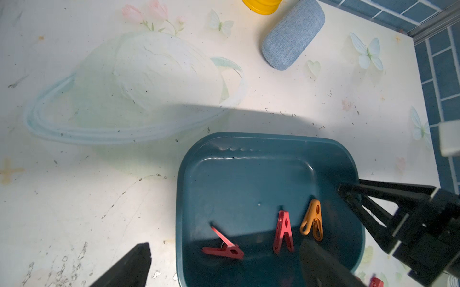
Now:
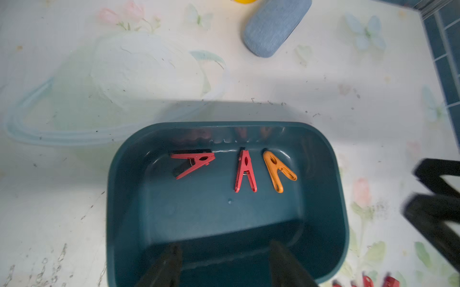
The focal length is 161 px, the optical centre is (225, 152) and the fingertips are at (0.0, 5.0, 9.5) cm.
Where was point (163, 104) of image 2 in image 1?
[183, 108]
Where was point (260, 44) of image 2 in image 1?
[277, 58]
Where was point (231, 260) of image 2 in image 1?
[259, 257]
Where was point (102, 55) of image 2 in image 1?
[126, 54]
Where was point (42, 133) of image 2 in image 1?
[64, 129]
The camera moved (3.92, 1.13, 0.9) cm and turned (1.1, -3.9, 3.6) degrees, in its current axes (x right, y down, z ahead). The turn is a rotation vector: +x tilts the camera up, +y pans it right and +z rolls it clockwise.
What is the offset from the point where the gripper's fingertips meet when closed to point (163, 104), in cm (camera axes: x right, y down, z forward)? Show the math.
In image 1: (183, 108)
Lens distortion: small
Corrected for the turn = (183, 108) rotated by (-1.1, 3.9, -3.6) degrees = (192, 114)
Parallax in x = 192 - 163 = 29 px
Pixels from centre = 192 - 225 = -33 px
Depth = (focal length × move right - pixels from centre × move ahead) / parallax = (161 × 3.92 - (-33) × 0.9) / 29 = (631.12 - (-29.7)) / 29 = 660.82 / 29 = 22.8 cm
Right of the camera ≈ -8.7 cm
Down from the camera ≈ -6.5 cm
From the fingertips = (right, down, depth) - fingertips = (-8.7, -6.5, 22.8) - (0.0, 5.0, 9.5) = (-8.7, -11.5, 13.3) cm
Would the fingertips close on that exact spot? no
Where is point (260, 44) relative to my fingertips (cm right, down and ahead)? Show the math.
In image 1: (277, 58)
Lens distortion: small
Corrected for the turn = (277, 58) rotated by (-1.1, 3.9, -3.6) degrees = (283, 57)
Parallax in x = 283 - 260 = 23 px
Pixels from centre = 283 - 225 = 58 px
Depth = (focal length × move right - pixels from centre × move ahead) / parallax = (161 × 3.92 - 58 × 0.9) / 23 = (631.12 - 52.2) / 23 = 578.92 / 23 = 25.2 cm
Right of the camera ≈ 5.5 cm
Down from the camera ≈ -15.9 cm
From the fingertips = (right, down, depth) - fingertips = (5.5, -15.9, 25.2) - (0.0, 5.0, 9.5) = (5.5, -20.9, 15.7) cm
Would the fingertips close on that exact spot? no
